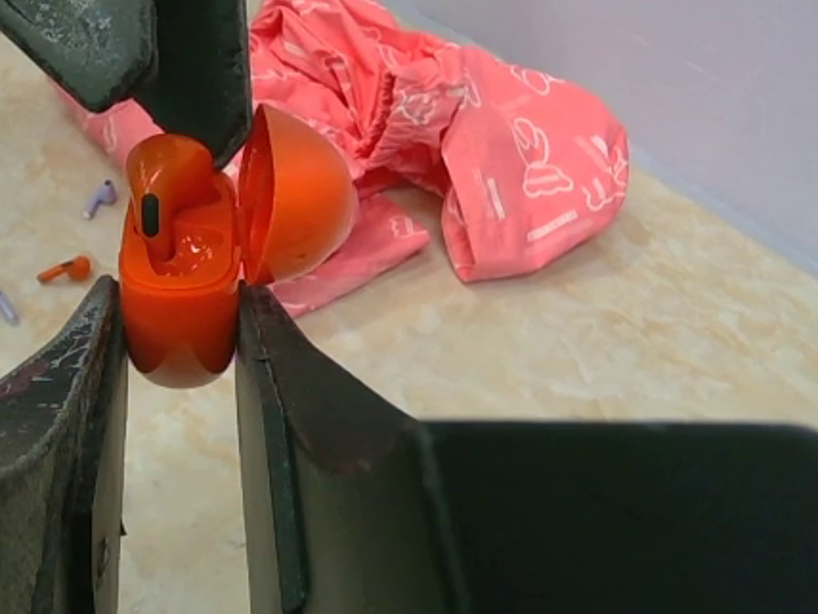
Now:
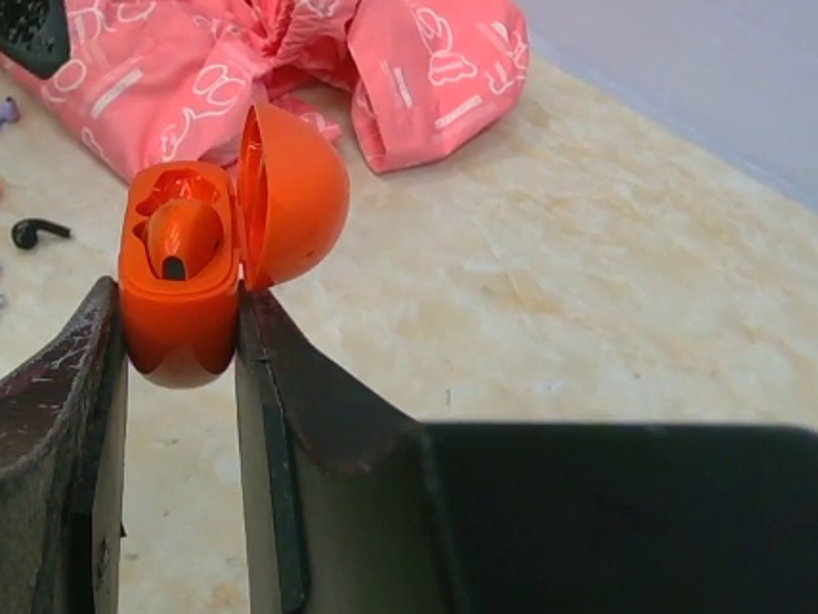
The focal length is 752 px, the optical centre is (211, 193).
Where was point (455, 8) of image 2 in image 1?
[554, 120]
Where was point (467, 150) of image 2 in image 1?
[560, 265]
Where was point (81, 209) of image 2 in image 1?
hidden
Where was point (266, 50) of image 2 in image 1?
[359, 152]
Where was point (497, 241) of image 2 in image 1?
[588, 364]
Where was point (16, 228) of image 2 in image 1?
hidden
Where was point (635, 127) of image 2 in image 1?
[743, 251]
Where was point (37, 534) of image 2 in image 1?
on the gripper
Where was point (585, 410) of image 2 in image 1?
hidden
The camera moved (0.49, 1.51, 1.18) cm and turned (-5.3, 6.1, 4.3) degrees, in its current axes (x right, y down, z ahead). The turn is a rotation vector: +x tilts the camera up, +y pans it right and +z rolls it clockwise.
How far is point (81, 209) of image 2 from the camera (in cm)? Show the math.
Match in image 1: hidden, so can't triangulate
Depth by eye ≈ 44.6 cm
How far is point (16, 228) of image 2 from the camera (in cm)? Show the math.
Match in image 1: hidden, so can't triangulate
Depth by eye ≈ 41.8 cm
